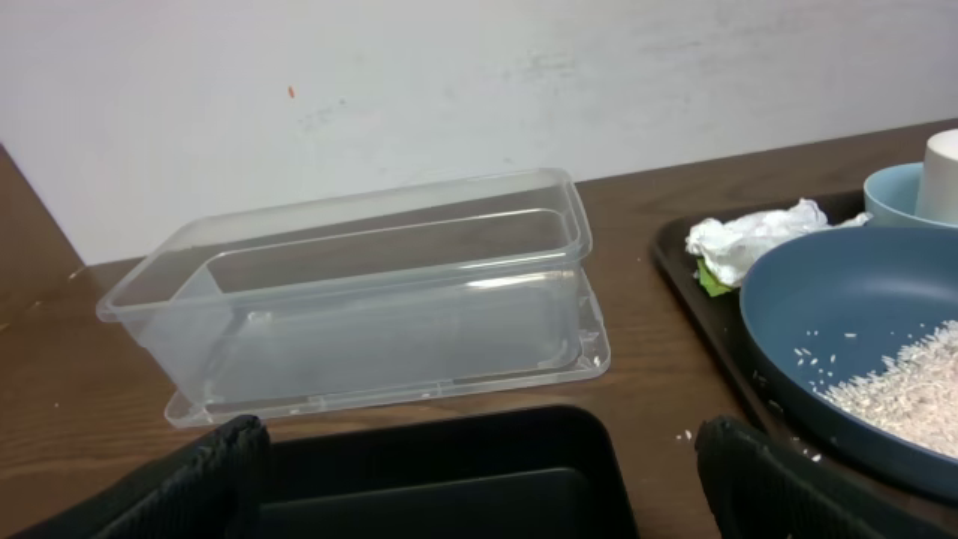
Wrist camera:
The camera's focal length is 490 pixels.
Query: After a pan to centre the white cup at (x=936, y=207) that stops halfway, on which side of centre does the white cup at (x=936, y=207) remain, right or left?
Result: Right
Query: To get the white cup at (x=936, y=207) out of the picture by the shortest sideways route, do I slide it left or right?
Result: Right
Query: Is the light blue bowl at (x=892, y=181) most distant from the left or right edge of the photo?
Result: Left
